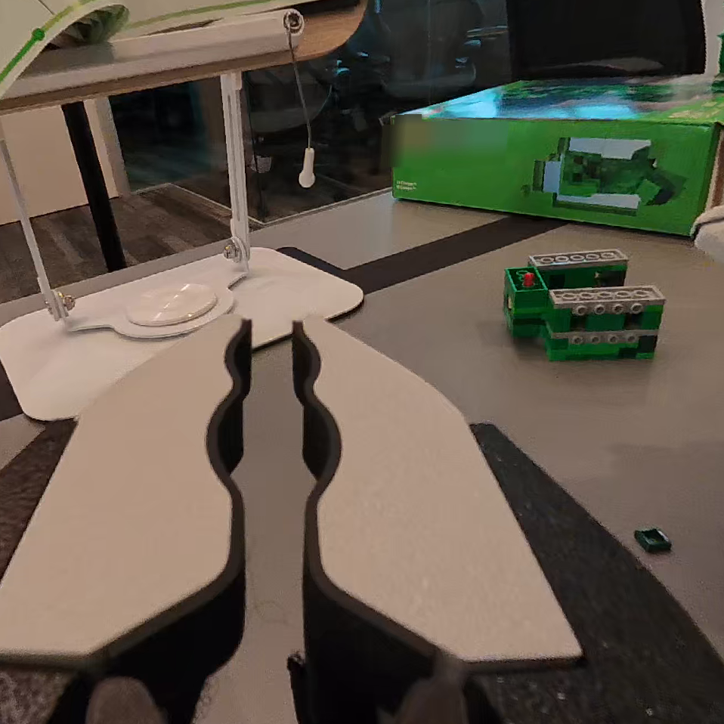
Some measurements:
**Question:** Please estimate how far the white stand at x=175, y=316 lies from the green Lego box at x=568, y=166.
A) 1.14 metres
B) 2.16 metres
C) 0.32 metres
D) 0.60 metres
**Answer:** C) 0.32 metres

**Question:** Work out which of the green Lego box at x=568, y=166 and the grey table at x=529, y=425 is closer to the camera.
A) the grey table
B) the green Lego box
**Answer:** A) the grey table

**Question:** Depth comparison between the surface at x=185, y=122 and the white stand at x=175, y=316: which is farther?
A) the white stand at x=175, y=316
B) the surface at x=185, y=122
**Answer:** B) the surface at x=185, y=122

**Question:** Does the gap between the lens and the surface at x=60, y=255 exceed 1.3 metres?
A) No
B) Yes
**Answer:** B) Yes

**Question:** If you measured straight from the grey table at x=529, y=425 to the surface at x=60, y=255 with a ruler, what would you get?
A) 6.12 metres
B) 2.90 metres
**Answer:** B) 2.90 metres

